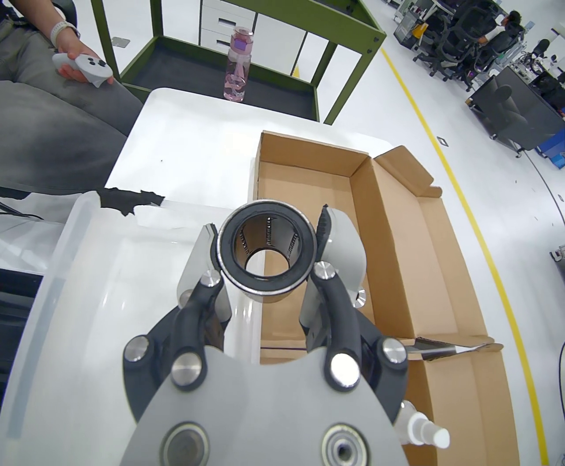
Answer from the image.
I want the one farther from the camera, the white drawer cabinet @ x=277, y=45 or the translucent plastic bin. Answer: white drawer cabinet
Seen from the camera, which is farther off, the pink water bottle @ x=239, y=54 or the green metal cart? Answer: green metal cart
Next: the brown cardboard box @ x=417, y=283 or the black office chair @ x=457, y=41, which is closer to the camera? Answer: brown cardboard box
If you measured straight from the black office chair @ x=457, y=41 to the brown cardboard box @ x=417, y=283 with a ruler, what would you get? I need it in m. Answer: 4.324
